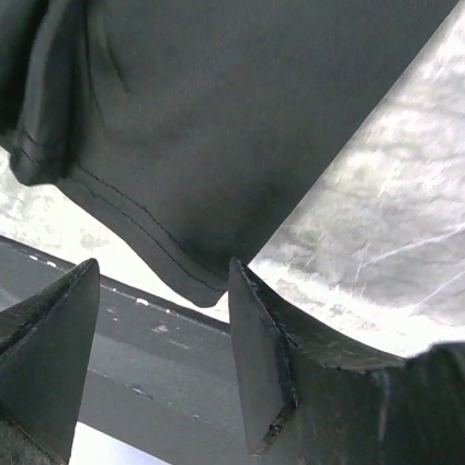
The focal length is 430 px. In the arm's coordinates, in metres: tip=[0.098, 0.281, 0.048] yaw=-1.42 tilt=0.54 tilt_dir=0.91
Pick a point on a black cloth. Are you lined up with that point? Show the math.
Black cloth: pixel (184, 94)
Spot straight below the gripper: (197, 227)
Offset right in the picture ~ -0.007 m
Offset up in the picture ~ 0.053 m
Picture right, in the arm's axes = (cos(yaw), sin(yaw)) = (cos(-1.42), sin(-1.42)) = (0.150, -0.989)
Picture up, in the arm's axes = (-sin(yaw), cos(yaw)) = (0.989, 0.150)
Move = offset right * picture right + offset up * picture up = -0.007 * (0.150, -0.989) + 0.053 * (0.989, 0.150) = (0.051, 0.015) m
New position = tip + move = (0.098, 0.281) + (0.051, 0.015) = (0.149, 0.296) m
Length of the move = sqrt(0.051**2 + 0.015**2) = 0.053 m
Lined up (within 0.02 m)? 0.053 >= 0.02, so no
